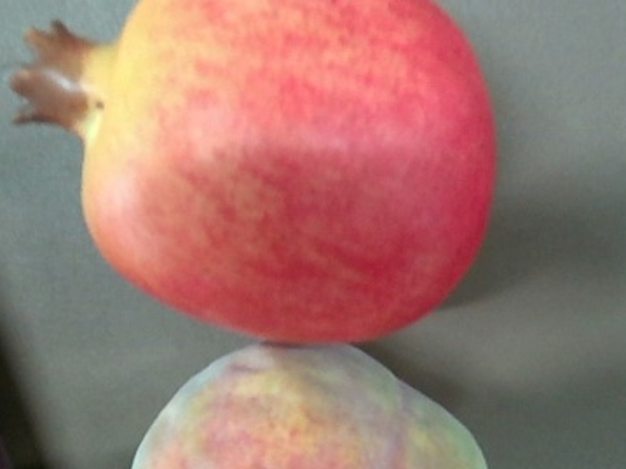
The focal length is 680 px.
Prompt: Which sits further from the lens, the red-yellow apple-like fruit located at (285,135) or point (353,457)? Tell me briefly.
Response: Point (353,457), by depth.

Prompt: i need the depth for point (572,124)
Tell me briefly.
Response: Around 6.4 inches.

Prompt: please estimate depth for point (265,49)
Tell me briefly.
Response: Depth: 4.0 inches.

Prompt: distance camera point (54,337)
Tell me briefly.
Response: I'd say 7.3 inches.

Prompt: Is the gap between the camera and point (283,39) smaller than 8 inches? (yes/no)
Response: yes

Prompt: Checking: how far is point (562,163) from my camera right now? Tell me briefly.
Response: I'd estimate 6.5 inches.

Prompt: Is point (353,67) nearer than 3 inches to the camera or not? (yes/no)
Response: no

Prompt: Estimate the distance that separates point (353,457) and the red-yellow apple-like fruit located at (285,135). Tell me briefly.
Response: Close to 2.4 inches.

